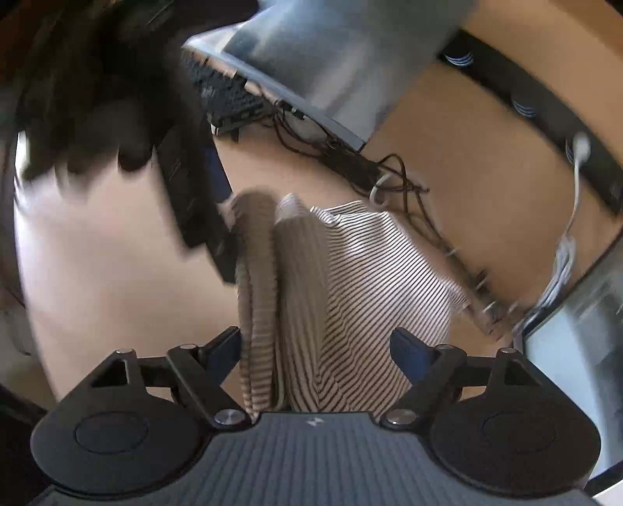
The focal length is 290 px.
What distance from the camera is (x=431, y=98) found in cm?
44.7

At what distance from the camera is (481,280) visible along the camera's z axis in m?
0.47

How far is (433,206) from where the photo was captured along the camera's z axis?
0.50 metres

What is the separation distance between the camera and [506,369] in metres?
0.07

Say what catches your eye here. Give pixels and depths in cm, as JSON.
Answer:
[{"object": "keyboard", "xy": [226, 93], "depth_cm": 42.5}, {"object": "garment", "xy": [296, 296], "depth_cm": 14.7}]

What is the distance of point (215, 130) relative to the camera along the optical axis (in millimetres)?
383

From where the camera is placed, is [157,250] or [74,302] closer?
[74,302]

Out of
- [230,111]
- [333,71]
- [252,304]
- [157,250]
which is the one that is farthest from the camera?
[230,111]

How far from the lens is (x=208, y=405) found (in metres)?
0.06

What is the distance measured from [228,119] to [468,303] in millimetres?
466

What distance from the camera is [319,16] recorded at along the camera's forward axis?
1.057 feet

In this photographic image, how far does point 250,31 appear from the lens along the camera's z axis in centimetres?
38.4

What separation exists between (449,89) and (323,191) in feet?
1.02

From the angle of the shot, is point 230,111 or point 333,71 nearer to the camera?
point 333,71

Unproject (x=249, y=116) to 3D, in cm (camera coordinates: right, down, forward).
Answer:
(-10.2, -23.8, 42.1)

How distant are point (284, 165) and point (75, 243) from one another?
12.89 inches

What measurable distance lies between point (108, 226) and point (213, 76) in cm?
41.4

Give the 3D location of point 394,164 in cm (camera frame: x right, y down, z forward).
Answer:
(15.3, -18.7, 51.2)
